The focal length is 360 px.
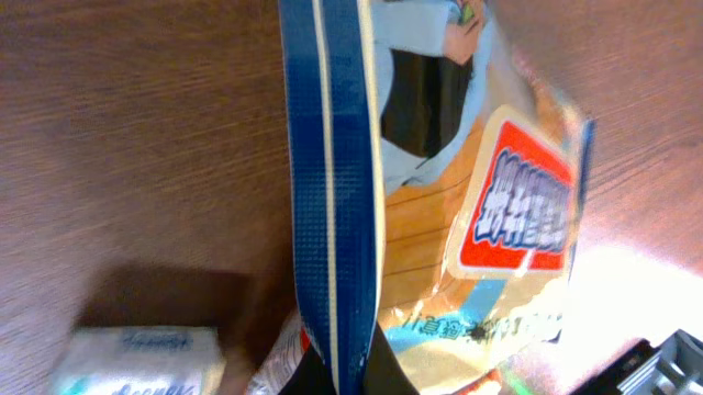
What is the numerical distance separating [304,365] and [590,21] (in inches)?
9.25

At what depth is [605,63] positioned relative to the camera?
8.60 inches

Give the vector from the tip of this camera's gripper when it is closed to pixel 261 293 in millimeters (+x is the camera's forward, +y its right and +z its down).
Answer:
(70, -41, 10)

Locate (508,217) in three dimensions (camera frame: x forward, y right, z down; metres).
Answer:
(0.147, 0.064, 0.008)

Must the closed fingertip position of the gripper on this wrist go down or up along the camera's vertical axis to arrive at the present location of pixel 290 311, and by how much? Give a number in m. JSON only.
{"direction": "down", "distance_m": 0.022}

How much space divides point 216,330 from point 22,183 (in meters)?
0.09

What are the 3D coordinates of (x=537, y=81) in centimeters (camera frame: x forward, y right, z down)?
(19.6, 10.3, -6.5)

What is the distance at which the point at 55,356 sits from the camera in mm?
133

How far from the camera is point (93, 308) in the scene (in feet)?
0.44

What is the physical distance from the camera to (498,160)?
0.14 meters

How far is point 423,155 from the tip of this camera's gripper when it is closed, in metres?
0.06

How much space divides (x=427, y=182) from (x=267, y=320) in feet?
0.34

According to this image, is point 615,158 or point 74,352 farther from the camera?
point 615,158

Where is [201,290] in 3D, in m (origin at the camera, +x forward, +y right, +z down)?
(0.150, -0.064, 0.039)

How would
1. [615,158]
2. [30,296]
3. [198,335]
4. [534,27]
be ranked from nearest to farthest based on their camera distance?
[30,296] → [198,335] → [534,27] → [615,158]

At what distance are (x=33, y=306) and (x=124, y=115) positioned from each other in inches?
2.97

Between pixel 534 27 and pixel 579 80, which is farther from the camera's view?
pixel 579 80

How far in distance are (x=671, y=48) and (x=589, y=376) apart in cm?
39.8

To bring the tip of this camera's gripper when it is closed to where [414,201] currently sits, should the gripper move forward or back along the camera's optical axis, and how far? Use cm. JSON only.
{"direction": "forward", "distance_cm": 2.9}

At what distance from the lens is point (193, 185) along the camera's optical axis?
13.3cm

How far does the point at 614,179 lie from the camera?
0.913ft

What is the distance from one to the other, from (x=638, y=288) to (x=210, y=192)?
1.565 feet

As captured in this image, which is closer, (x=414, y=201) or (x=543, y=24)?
(x=414, y=201)

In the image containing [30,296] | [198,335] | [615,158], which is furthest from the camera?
[615,158]

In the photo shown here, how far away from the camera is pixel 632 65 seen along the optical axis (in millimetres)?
232

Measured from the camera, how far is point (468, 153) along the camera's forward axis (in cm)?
13.4

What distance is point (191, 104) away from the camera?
122mm
